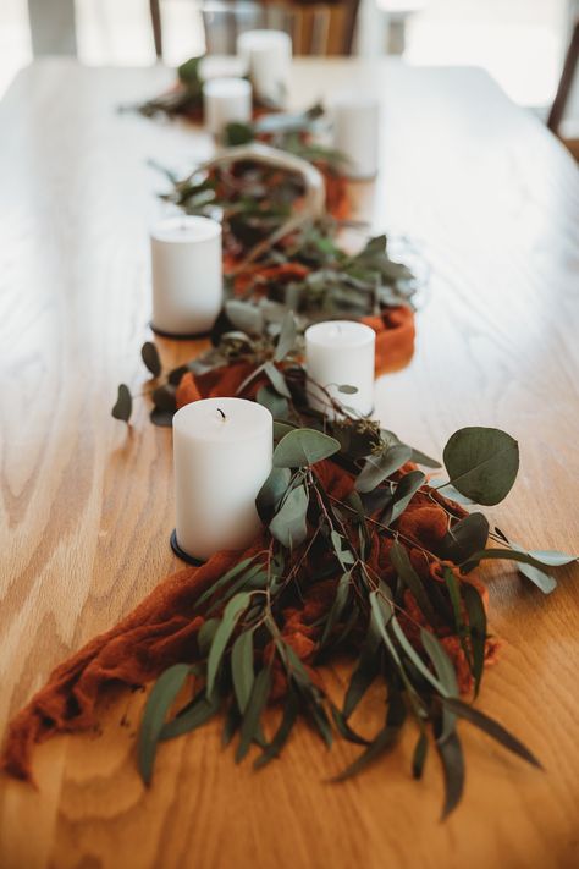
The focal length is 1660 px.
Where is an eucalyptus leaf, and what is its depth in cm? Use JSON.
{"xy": [158, 715], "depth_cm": 109.2}
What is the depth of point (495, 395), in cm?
159.5
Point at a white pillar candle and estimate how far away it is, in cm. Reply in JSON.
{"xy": [220, 472], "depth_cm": 123.0}
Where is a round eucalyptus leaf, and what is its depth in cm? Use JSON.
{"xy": [481, 463], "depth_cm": 127.1}
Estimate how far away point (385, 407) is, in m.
1.56
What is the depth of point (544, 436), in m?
1.50
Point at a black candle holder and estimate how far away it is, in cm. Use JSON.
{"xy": [178, 334], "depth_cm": 173.9}
